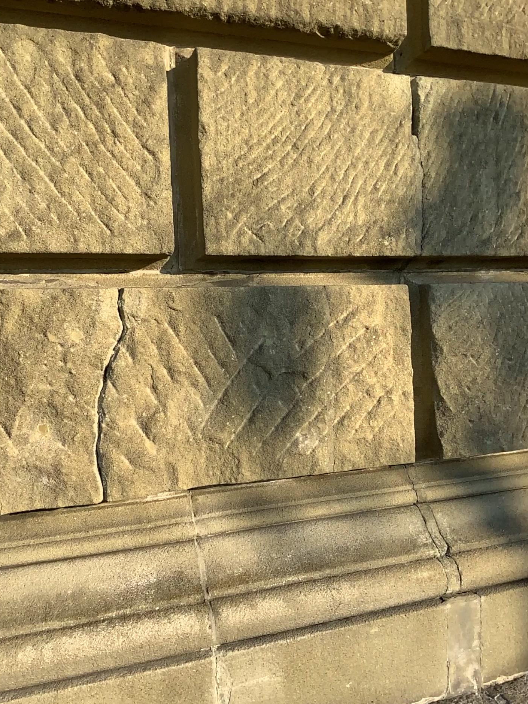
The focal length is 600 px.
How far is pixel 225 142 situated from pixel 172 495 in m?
0.78

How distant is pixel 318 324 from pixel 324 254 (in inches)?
6.5

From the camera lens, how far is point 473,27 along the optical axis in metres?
1.51

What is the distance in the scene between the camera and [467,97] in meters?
1.50

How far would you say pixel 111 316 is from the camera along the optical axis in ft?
4.00

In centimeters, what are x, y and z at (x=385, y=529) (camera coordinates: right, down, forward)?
(30, 43, 146)

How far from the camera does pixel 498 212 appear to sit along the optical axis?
5.05 feet

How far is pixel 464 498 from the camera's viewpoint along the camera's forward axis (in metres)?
1.56

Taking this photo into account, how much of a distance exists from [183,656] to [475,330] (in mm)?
1027

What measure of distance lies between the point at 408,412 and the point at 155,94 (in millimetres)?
928

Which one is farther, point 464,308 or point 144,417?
point 464,308

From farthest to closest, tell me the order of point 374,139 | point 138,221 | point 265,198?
point 374,139, point 265,198, point 138,221

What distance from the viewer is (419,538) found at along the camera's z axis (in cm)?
146

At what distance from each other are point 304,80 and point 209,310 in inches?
22.8

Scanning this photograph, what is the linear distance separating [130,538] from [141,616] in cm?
17

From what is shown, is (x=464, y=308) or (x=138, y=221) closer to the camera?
(x=138, y=221)

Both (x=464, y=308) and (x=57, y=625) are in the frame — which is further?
(x=464, y=308)

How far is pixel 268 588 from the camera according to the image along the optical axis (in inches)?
51.0

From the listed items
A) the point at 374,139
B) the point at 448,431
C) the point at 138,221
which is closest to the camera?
the point at 138,221

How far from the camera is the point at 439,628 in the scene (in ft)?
4.57

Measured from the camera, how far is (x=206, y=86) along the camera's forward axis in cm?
129

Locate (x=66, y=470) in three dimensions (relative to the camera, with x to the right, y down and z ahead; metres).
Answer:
(-0.40, 0.24, 1.21)

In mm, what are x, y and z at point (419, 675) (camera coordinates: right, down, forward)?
(358, 744, 1380)
